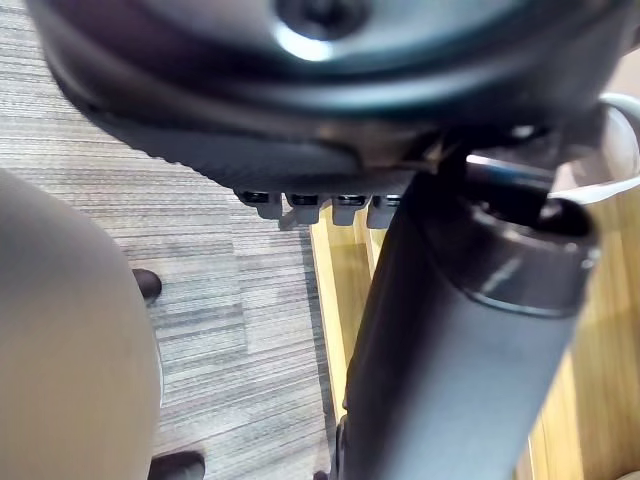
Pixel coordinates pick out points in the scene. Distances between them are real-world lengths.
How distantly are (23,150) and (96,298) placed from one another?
42.5cm

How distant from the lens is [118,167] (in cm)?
47.3

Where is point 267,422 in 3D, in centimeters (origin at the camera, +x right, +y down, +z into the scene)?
(-12.3, 31.6, 55.5)

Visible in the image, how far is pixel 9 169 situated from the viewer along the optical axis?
410 mm

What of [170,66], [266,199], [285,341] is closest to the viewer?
[170,66]

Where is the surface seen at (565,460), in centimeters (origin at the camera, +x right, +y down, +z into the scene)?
(18.5, 16.5, 23.2)

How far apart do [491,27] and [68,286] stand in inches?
8.14

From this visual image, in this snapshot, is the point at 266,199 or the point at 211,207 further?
the point at 211,207

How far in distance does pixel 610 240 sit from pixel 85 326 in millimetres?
418

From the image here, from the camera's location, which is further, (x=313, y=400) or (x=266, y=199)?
(x=313, y=400)

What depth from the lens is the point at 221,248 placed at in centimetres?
53.9

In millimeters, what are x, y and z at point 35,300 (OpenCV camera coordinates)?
(-135, 21, 133)

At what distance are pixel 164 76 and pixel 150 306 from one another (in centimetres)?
53.5

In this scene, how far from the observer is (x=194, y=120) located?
0.047 meters

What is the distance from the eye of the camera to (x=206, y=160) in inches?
2.34

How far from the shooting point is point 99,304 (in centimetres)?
17.8

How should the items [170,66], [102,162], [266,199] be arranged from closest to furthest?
1. [170,66]
2. [266,199]
3. [102,162]

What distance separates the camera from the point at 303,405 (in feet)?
1.927

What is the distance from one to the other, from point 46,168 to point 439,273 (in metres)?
0.600

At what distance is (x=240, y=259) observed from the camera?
1.815 feet

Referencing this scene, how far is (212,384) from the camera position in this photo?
1.704 ft

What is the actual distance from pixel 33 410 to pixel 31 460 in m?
0.018
